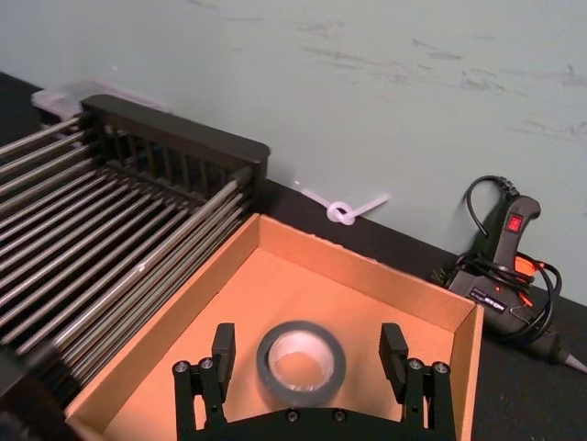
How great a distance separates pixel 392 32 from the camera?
0.286 m

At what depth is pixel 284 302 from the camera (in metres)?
0.309

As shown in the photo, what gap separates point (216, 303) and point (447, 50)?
27.1 cm

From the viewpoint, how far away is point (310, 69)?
340mm

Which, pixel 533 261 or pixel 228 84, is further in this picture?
pixel 228 84

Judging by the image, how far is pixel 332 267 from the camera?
32.4 centimetres

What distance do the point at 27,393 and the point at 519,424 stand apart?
295 mm

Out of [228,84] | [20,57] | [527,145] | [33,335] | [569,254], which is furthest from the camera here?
[20,57]

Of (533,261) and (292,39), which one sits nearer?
(533,261)

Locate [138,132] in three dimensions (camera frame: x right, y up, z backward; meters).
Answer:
(-0.158, 0.093, -0.360)

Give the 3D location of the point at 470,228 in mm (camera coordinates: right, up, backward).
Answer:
(169, -2, -346)

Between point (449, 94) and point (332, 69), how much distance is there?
0.346 feet

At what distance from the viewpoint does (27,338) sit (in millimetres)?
258

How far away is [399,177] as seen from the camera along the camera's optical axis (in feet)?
1.161

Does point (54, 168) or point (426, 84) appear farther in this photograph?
point (54, 168)

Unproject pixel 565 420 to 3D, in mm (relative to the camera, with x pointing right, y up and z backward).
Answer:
(189, -136, -251)

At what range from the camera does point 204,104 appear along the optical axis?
434mm

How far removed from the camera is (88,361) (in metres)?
0.206

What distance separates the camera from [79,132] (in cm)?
36.8

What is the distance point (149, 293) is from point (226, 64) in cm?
26.2

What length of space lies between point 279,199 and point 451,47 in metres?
0.227

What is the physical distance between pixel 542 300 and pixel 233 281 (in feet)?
0.930

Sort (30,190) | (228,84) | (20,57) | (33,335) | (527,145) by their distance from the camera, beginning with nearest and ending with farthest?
1. (33,335)
2. (527,145)
3. (30,190)
4. (228,84)
5. (20,57)
